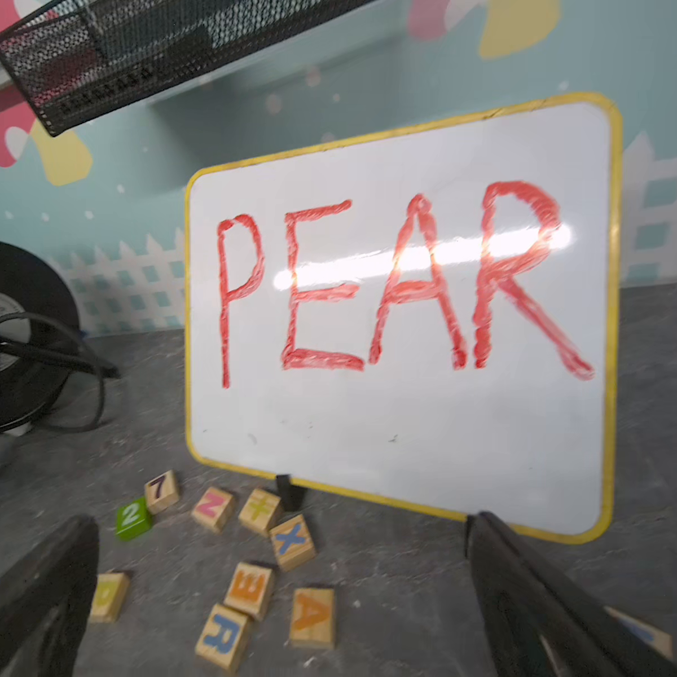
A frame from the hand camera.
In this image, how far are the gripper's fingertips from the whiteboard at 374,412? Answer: About 9.0 inches
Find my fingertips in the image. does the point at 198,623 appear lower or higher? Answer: Lower
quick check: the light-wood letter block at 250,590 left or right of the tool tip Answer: Left
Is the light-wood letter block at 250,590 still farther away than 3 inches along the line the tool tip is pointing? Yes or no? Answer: Yes
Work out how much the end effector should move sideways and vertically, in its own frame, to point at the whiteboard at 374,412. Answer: Right by 2.8 inches, down by 4.3 inches
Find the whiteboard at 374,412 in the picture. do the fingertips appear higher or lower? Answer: Lower
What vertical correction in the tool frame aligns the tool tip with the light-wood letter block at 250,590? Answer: Down by 8.3 inches
